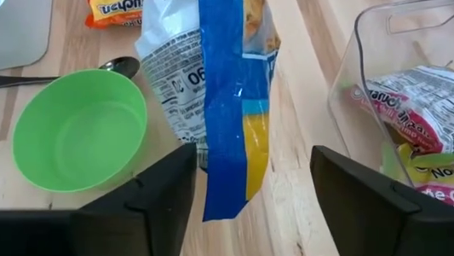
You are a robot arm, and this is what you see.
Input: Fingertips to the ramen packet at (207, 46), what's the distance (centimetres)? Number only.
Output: 4.5
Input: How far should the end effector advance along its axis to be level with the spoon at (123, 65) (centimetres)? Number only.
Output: 20.1
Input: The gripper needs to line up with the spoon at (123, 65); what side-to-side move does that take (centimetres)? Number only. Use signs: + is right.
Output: -12.6
